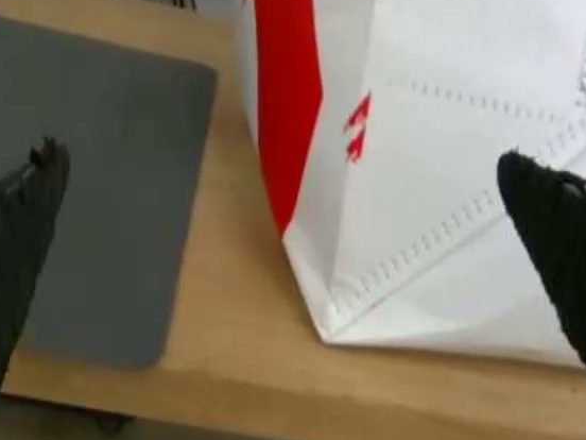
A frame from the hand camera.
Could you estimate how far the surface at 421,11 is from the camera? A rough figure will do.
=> 8 inches
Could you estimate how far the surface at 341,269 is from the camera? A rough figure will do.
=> 9 inches
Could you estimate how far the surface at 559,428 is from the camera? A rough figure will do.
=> 9 inches
